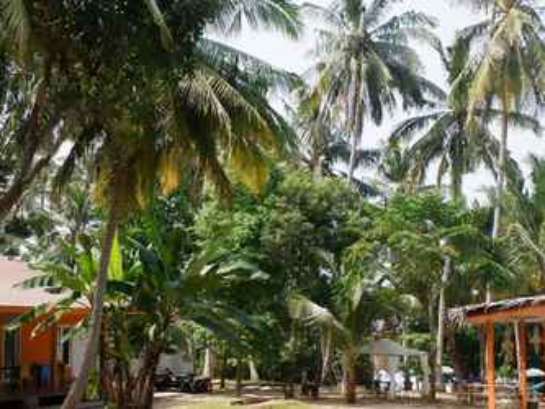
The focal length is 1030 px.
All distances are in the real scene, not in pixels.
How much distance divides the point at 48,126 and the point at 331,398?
17.0 m

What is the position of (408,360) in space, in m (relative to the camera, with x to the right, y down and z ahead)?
(4.68, 5.38, 35.49)

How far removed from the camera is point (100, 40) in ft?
39.0

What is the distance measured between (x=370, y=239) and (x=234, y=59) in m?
12.4

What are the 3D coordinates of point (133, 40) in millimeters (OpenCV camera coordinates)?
(-1595, -1885, 11824)

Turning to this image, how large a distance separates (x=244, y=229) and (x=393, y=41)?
872cm

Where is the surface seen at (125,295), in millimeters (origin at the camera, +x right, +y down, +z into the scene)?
(-2506, 1546, 17553)

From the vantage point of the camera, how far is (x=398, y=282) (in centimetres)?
2880

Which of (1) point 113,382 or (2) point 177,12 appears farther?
(1) point 113,382

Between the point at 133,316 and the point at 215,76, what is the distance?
4.94m

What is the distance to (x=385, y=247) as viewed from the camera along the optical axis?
27727 mm

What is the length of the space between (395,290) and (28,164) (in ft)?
54.1

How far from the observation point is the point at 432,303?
30270 mm

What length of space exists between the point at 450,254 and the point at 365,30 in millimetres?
8138

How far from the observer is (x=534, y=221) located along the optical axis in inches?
1140

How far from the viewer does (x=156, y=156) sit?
1446 centimetres

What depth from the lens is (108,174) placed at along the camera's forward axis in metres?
14.6

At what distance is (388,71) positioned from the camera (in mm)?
31304

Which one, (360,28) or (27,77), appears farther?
(360,28)

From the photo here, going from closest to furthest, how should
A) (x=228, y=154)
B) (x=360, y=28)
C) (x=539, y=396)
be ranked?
(x=228, y=154) < (x=539, y=396) < (x=360, y=28)

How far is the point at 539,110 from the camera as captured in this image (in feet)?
106

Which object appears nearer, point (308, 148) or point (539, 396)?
point (539, 396)

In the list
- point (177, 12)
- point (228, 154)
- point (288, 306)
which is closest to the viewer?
point (177, 12)
